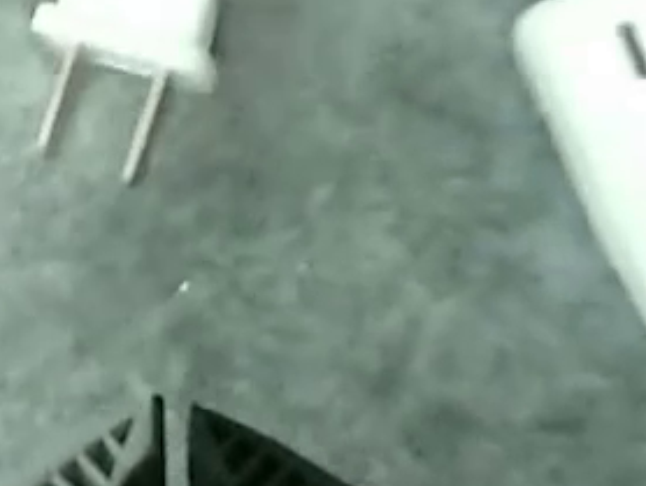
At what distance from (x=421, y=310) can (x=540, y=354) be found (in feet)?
0.051

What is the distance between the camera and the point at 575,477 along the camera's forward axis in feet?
0.438

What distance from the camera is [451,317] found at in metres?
0.134

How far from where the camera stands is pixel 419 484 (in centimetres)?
13.4

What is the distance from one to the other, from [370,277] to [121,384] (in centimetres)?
3.5

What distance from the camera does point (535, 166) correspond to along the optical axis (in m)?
0.134

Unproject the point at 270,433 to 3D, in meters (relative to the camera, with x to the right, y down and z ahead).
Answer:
(-0.007, 0.025, 0.136)

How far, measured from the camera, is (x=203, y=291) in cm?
13.6

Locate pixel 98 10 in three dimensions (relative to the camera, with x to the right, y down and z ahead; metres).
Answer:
(-0.027, -0.028, 0.125)

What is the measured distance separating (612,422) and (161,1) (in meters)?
0.075

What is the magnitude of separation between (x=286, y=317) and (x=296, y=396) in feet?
0.034

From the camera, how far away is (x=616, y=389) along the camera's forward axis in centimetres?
13.3

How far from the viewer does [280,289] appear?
136mm

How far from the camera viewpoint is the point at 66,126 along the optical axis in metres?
0.137

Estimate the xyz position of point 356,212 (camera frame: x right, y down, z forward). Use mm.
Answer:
(4, -4, 135)

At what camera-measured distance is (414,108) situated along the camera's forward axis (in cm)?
13.4

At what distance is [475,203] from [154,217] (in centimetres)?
4.1

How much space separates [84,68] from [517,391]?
69 millimetres
